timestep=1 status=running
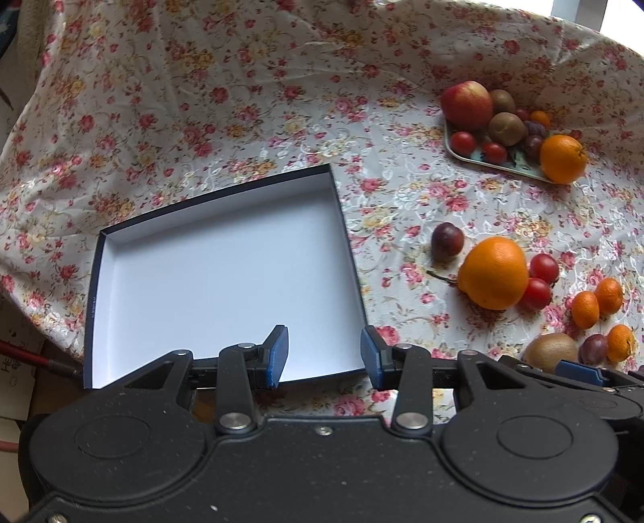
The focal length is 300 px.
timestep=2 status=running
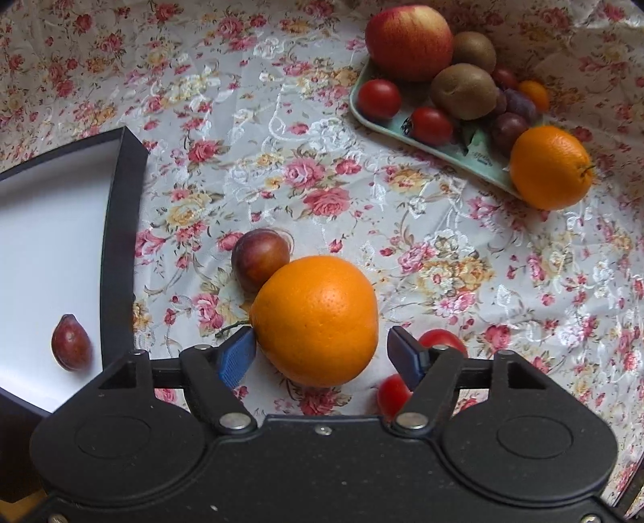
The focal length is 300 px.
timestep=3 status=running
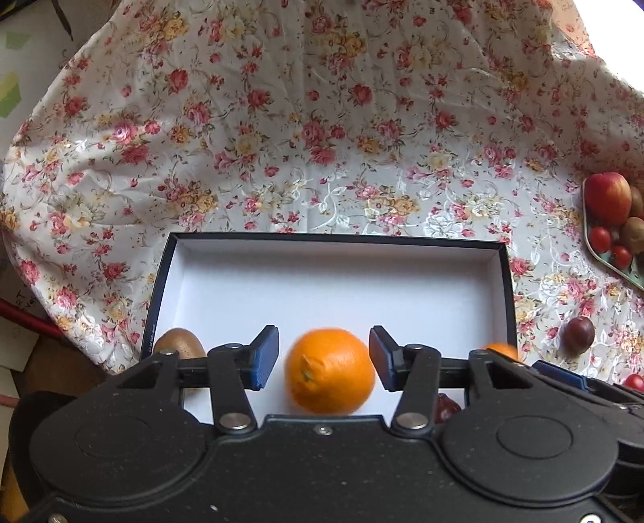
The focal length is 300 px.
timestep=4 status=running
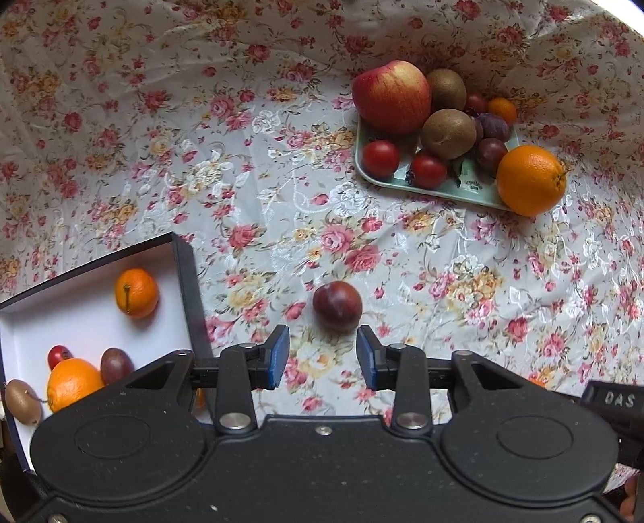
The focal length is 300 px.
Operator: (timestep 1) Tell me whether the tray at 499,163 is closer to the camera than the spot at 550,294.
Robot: no
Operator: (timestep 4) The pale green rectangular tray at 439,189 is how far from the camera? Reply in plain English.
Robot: I'd say 10.4 inches.
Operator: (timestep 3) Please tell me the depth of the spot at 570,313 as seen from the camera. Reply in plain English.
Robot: The camera is 9.4 inches from the spot at 570,313.
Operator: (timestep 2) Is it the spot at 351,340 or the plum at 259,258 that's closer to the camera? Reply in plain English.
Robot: The spot at 351,340 is nearer the lens.
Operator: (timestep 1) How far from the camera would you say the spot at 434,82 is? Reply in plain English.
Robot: 15.2 inches, roughly.
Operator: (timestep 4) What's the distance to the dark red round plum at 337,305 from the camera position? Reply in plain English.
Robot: It's 8.3 inches away.
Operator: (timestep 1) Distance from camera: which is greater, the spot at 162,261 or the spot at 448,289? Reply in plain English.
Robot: It's the spot at 162,261.
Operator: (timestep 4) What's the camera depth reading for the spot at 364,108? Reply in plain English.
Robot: Depth: 9.7 inches.
